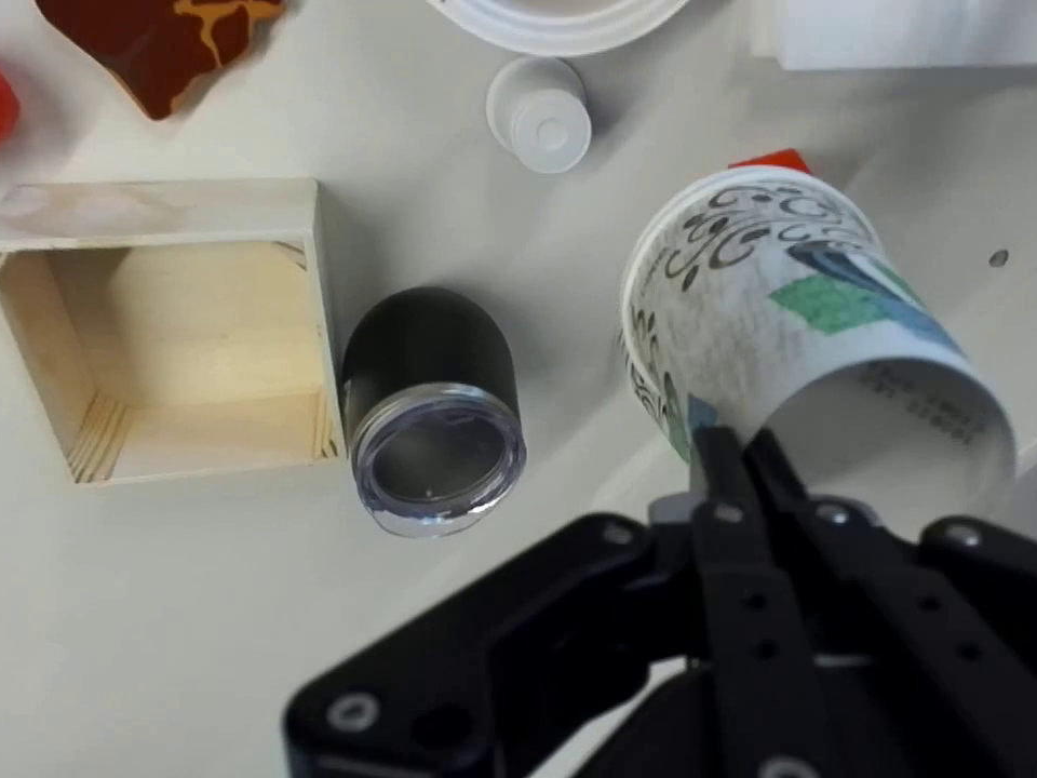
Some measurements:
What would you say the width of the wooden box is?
13.7 cm
